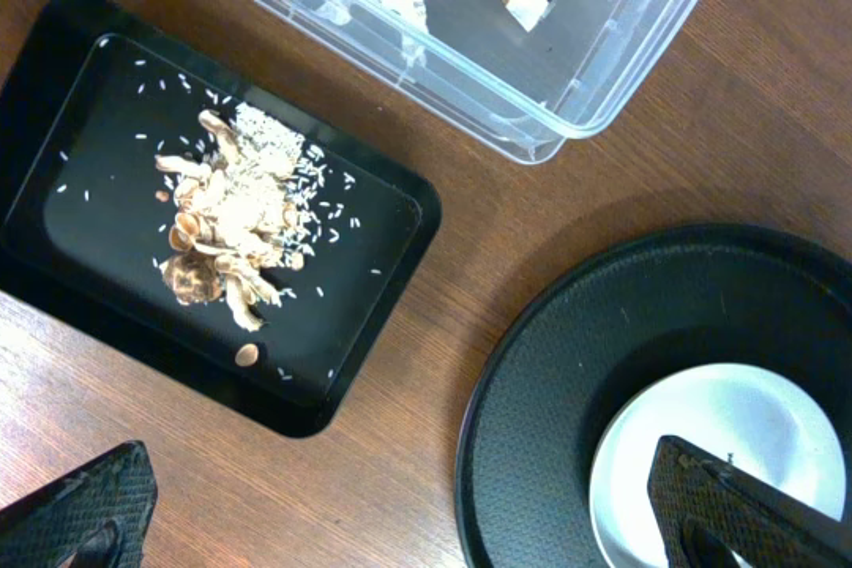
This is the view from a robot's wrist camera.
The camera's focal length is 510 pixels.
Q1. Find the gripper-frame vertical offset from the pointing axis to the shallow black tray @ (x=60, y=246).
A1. In the gripper frame, the vertical correction needed to align with the shallow black tray @ (x=60, y=246) is 58 mm down.

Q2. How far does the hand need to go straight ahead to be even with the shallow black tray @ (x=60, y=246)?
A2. The shallow black tray @ (x=60, y=246) is 259 mm ahead.

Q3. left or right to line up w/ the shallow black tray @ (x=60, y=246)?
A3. Confirmed: left.

